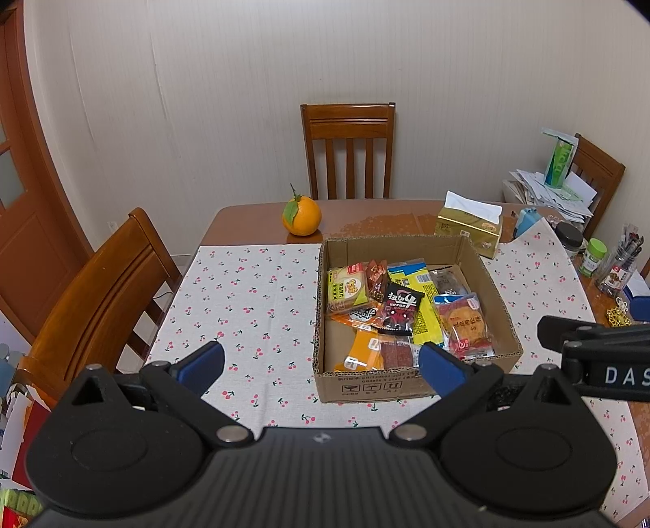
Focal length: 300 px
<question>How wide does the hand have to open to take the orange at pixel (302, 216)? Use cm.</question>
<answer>Approx. 7.6 cm</answer>
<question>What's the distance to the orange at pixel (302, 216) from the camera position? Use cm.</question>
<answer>Approx. 58.1 cm</answer>
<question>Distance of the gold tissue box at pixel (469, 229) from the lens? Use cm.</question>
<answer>Approx. 52.6 cm</answer>
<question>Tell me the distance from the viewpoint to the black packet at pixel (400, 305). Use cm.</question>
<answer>Approx. 40.6 cm</answer>
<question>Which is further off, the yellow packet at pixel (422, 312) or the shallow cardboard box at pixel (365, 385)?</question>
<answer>The yellow packet</answer>
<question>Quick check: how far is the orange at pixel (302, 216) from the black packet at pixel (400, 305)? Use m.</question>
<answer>Approx. 0.276 m</answer>
